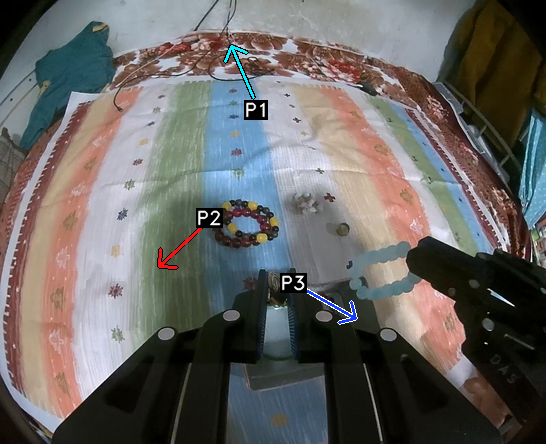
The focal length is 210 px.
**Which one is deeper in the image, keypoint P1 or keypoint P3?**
Comparing keypoint P1 and keypoint P3, the more distant object is keypoint P1.

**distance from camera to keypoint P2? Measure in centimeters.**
Looking through the camera, keypoint P2 is about 23.6 cm away.

